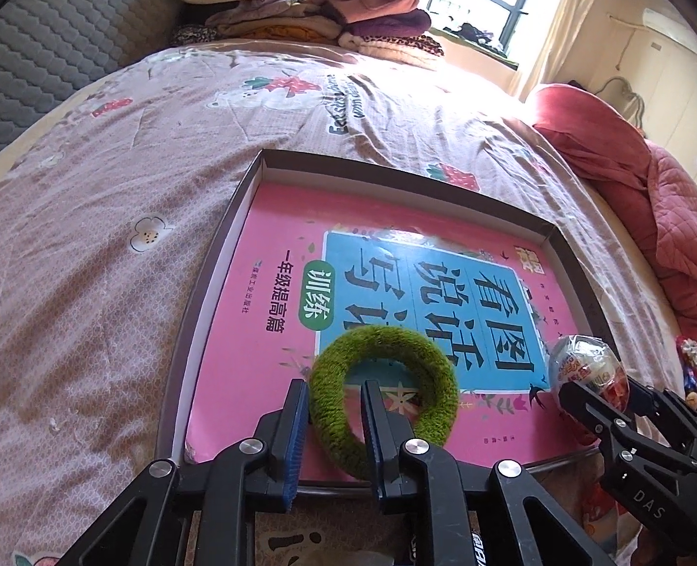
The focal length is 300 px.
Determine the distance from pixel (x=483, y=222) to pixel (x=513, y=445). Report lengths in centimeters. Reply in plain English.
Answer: The distance separating pixel (x=483, y=222) and pixel (x=513, y=445) is roughly 20.0cm.
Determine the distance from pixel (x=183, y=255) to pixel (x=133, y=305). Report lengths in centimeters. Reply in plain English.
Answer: The distance separating pixel (x=183, y=255) and pixel (x=133, y=305) is roughly 4.7cm.
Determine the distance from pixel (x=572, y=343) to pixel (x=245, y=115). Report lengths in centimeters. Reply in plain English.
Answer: The distance separating pixel (x=572, y=343) and pixel (x=245, y=115) is roughly 38.1cm.
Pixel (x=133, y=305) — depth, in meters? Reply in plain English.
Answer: From the viewpoint of this photo, pixel (x=133, y=305) is 0.142m away.
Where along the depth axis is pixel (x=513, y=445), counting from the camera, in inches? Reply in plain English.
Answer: Looking through the camera, pixel (x=513, y=445) is about 5.5in away.
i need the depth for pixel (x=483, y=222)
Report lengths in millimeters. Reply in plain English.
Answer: The depth of pixel (x=483, y=222) is 266mm.
